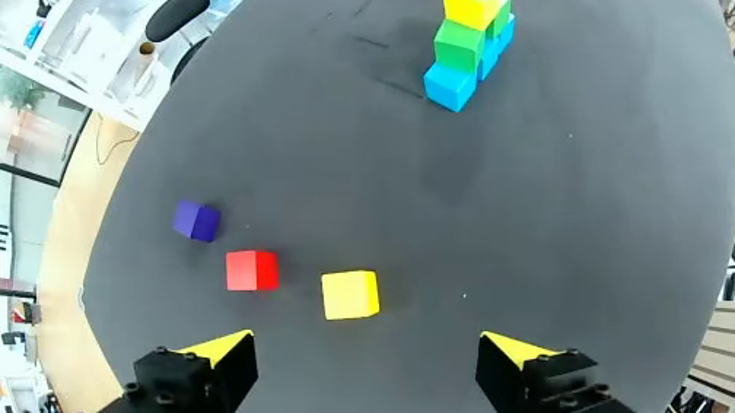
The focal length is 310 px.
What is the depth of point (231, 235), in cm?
26.3
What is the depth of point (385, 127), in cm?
24.0
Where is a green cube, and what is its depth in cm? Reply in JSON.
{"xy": [458, 43], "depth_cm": 17.4}
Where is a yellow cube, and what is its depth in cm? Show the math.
Position in the image: (352, 294)
Edges: (348, 271), (352, 316)
Size in the image = sqrt((352 - 348)^2 + (316 - 271)^2) = 45 px
Physical size: about 2.9 cm
Depth = focal length * physical size / size in the image = 310 * 2.9 / 45 = 20.0 cm
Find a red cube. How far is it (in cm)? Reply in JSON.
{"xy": [251, 269], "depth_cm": 21.8}
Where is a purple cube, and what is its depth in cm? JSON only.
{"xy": [196, 221], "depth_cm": 24.5}
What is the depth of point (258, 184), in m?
0.26
